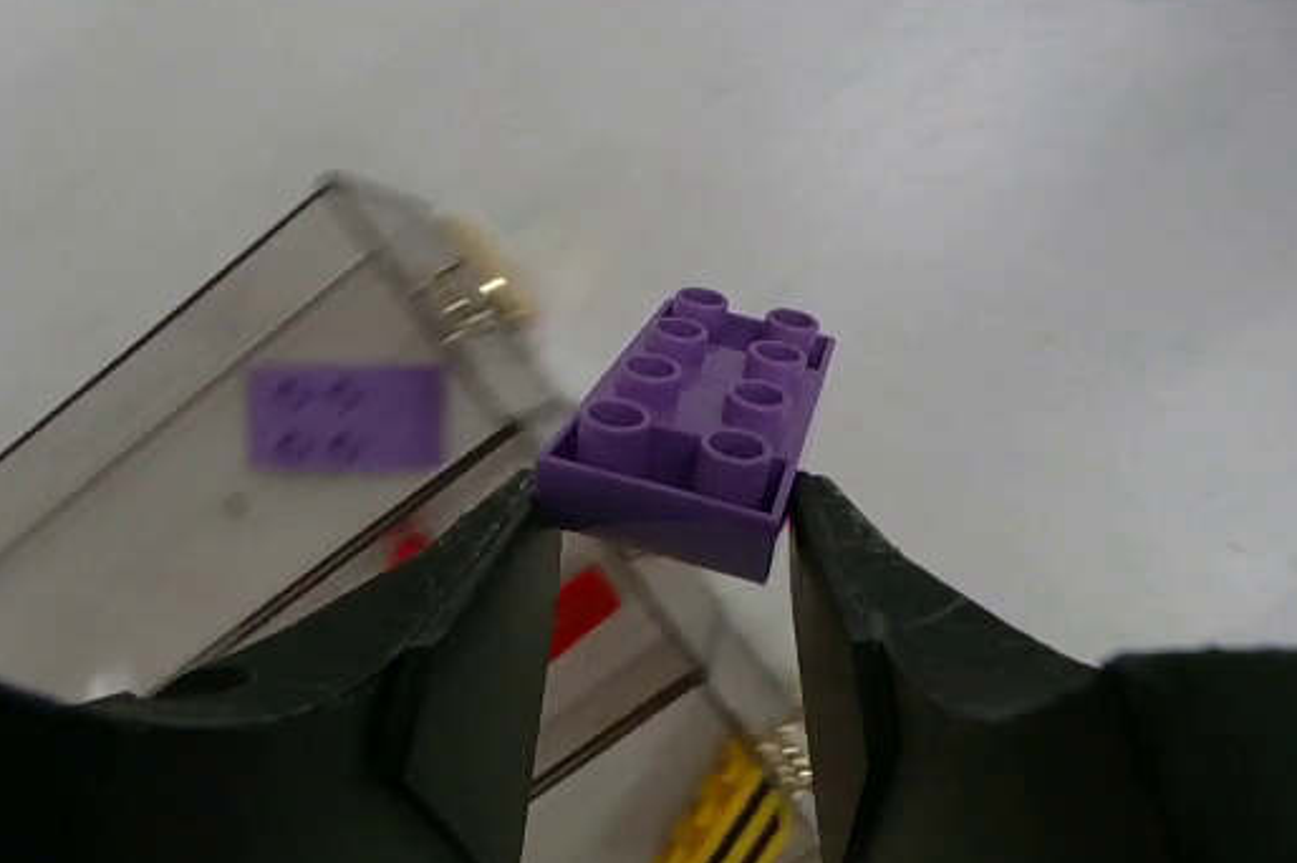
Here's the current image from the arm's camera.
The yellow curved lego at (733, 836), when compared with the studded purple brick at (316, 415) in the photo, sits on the right.
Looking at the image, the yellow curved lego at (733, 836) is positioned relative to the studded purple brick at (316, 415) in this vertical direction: down.
